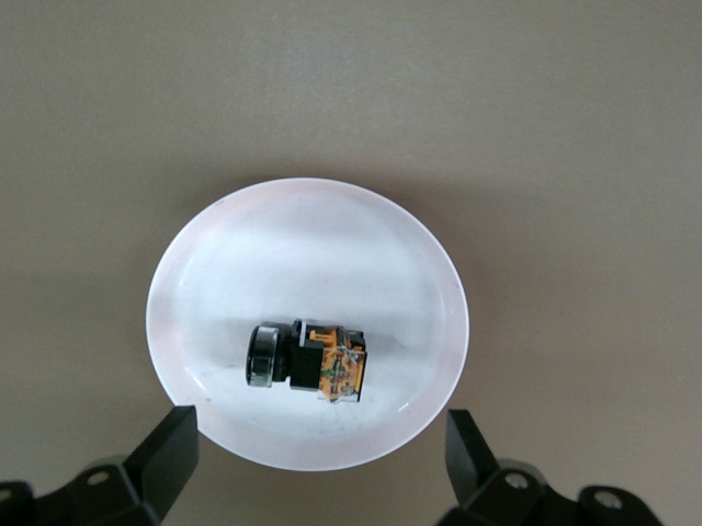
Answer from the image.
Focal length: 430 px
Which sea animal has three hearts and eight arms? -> An octopus
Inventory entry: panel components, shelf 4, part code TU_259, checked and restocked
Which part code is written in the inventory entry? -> TU_259
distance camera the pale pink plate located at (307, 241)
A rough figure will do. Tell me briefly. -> Depth: 25 cm.
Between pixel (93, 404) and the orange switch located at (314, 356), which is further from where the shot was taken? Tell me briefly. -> Pixel (93, 404), by depth.
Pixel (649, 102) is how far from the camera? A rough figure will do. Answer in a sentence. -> It's 23 cm away.
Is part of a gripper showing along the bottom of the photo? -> Yes, two dark gripper fingers show at the bottom.
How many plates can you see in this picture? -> There is one plate.
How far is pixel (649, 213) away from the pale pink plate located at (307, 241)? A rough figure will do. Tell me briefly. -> Just about 20 cm.
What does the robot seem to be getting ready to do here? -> Pick up a small part
